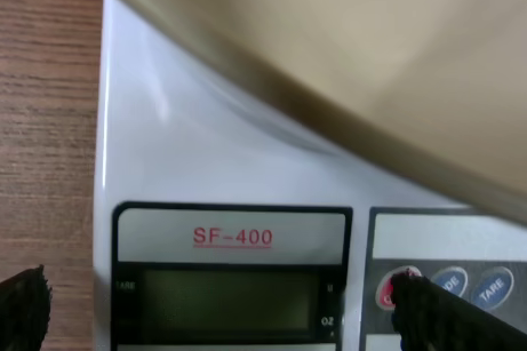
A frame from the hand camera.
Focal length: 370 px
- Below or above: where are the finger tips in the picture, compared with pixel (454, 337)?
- above
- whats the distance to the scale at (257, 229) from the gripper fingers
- 0.020 m
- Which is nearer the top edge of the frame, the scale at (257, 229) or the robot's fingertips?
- the scale at (257, 229)
